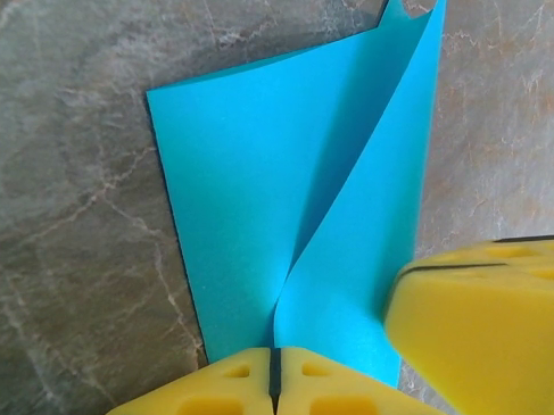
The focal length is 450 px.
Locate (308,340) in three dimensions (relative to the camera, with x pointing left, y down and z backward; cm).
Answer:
(-0.7, 2.9, -9.8)

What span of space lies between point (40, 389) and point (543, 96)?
0.852ft

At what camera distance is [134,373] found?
71 mm

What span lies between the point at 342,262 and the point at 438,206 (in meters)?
0.069

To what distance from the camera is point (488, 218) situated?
202 mm

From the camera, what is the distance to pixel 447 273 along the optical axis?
89mm

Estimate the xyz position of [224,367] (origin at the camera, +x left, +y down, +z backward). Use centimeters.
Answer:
(0.9, 2.9, -8.0)

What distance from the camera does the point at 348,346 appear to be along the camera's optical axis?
0.346ft

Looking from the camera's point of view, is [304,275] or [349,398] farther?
[304,275]

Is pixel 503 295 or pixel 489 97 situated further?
pixel 489 97

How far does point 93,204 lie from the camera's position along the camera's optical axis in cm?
6.0

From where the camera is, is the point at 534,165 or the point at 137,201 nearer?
the point at 137,201

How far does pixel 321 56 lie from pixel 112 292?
5.7 cm

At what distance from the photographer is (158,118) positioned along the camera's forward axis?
64 mm

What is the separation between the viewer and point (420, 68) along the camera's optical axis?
0.341 feet

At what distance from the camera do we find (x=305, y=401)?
69 millimetres

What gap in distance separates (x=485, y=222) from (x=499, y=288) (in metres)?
0.133
